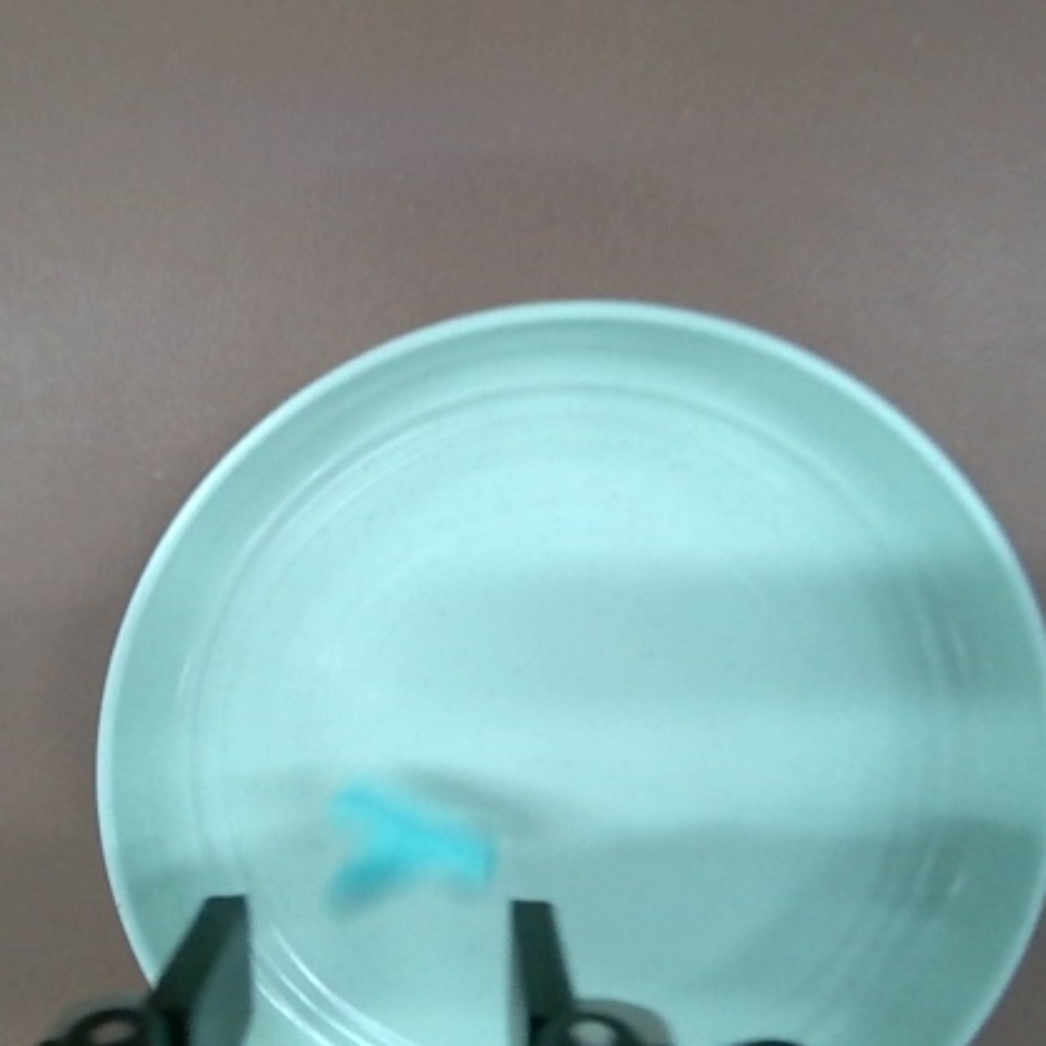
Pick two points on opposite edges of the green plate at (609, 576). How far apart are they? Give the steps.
Real size ~ 19.5 cm
Edges: (103, 831), (1044, 637)
Size in pixels = sqrt((1044 - 103)**2 + (831 - 637)**2) = 961 px
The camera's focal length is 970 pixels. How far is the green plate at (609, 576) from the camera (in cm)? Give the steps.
Depth = focal length * real size / size in pixels = 970 * 19.5 / 961 = 19.7 cm
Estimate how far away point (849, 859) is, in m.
0.22
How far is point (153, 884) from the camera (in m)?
0.21
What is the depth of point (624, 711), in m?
0.22
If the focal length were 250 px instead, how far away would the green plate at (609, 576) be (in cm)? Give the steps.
Depth = focal length * real size / size in pixels = 250 * 19.5 / 961 = 5.1 cm
